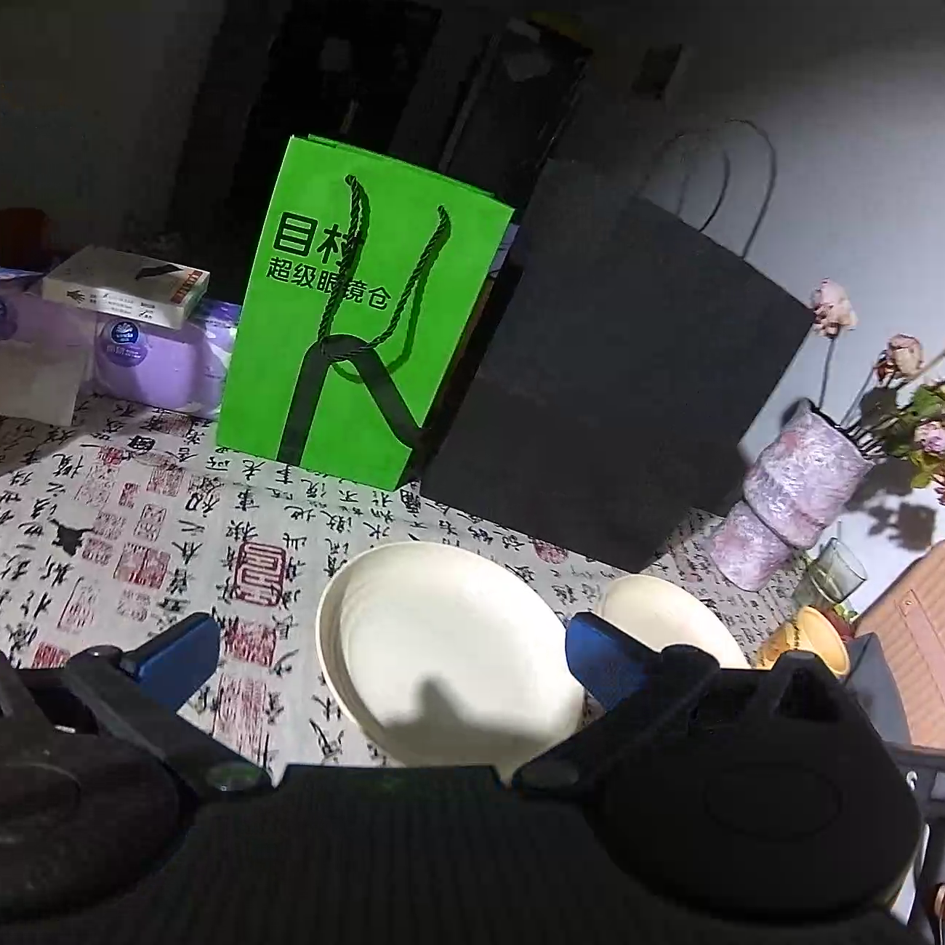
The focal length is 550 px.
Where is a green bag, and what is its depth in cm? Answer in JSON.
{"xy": [374, 257], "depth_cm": 38.3}
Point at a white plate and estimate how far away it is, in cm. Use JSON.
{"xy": [648, 608], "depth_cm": 49.1}
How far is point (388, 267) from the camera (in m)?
0.39
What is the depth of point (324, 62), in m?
3.22
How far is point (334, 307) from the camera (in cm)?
40.6
